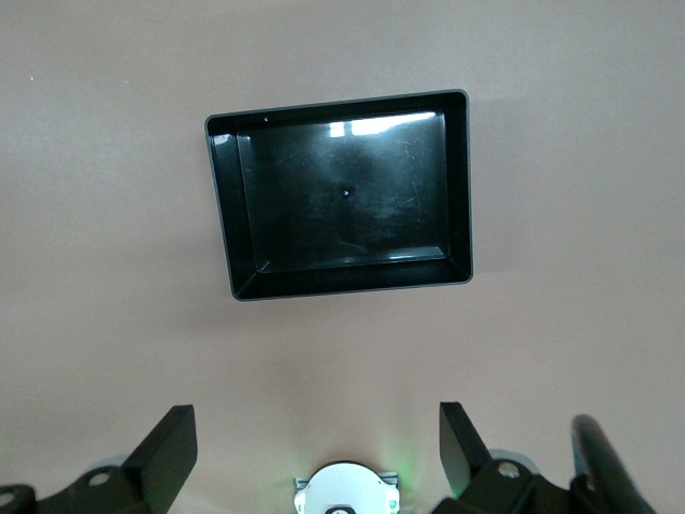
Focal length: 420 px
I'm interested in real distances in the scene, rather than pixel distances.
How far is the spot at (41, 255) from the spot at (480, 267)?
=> The distance is about 27.6 inches.
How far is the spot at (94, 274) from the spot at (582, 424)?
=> The distance is about 27.9 inches.
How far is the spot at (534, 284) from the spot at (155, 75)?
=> The distance is about 25.3 inches.
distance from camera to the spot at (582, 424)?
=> It's roughly 7.0 inches from the lens.
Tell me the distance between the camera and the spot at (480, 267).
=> It's about 25.1 inches away.
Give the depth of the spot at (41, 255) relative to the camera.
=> Roughly 26.1 inches.
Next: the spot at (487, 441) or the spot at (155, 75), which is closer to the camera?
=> Looks like the spot at (155, 75).
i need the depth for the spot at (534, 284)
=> Depth: 25.2 inches.
